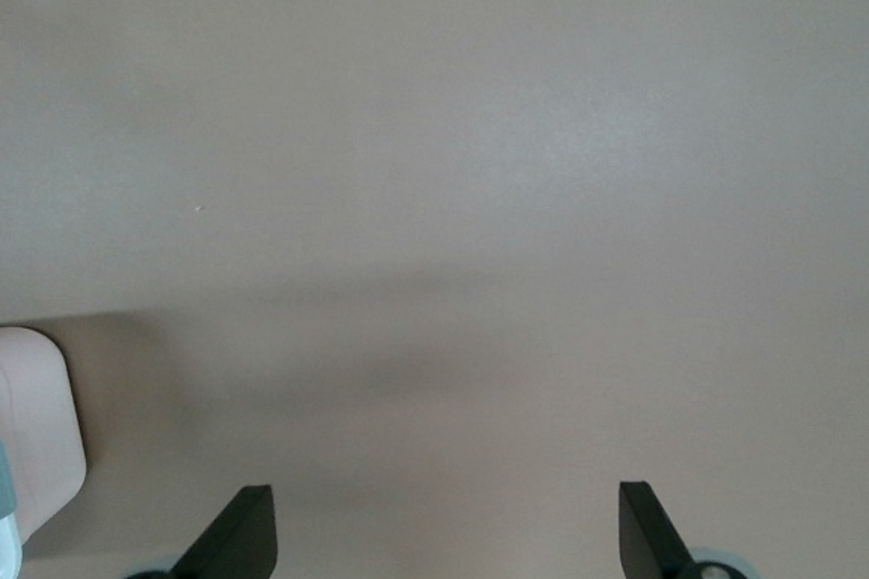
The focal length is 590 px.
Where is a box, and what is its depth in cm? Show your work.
Position in the image: (33, 439)
Edges: (19, 326), (56, 511)
Apparent span = sqrt((56 - 19)^2 + (511 - 326)^2) = 189 px
Actual span ≈ 18.6 cm
Depth = focal length * actual span / apparent span = 590 * 18.6 / 189 = 58.1 cm
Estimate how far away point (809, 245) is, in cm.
59.8
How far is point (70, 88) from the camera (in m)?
0.568
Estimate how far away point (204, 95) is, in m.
0.570
